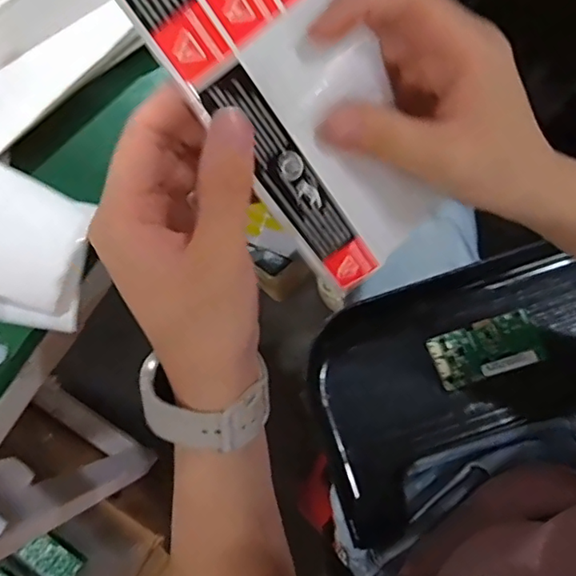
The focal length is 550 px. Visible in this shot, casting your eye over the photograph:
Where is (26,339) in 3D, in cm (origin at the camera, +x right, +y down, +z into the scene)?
(-14.9, 2.9, 31.6)

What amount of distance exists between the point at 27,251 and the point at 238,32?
17.8 cm

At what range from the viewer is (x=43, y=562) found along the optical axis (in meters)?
0.734

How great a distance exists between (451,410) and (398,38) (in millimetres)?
379

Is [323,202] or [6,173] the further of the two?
[6,173]

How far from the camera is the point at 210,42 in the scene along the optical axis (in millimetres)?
208

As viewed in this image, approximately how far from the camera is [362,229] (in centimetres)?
26.2

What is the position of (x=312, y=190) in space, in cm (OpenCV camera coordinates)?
(1.1, -4.3, 24.4)

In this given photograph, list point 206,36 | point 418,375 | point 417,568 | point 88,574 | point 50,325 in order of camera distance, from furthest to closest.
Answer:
point 88,574 → point 418,375 → point 417,568 → point 50,325 → point 206,36

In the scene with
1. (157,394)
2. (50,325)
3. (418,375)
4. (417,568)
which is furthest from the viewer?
(418,375)

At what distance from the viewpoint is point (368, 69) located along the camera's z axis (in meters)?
0.236

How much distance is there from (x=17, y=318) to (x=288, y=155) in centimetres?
18.7

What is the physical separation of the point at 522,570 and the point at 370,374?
25.2 cm

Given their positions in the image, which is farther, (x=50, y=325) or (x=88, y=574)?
(x=88, y=574)

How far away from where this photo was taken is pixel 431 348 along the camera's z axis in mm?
493

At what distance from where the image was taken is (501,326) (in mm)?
496

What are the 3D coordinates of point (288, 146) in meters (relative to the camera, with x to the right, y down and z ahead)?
(0.000, -0.059, 0.232)

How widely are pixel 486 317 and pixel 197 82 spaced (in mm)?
391

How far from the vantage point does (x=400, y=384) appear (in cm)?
52.8

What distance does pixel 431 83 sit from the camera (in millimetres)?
242

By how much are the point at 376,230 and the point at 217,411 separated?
0.365 feet

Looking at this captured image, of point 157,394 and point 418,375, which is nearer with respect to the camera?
point 157,394

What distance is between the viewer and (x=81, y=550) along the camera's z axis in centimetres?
73.7
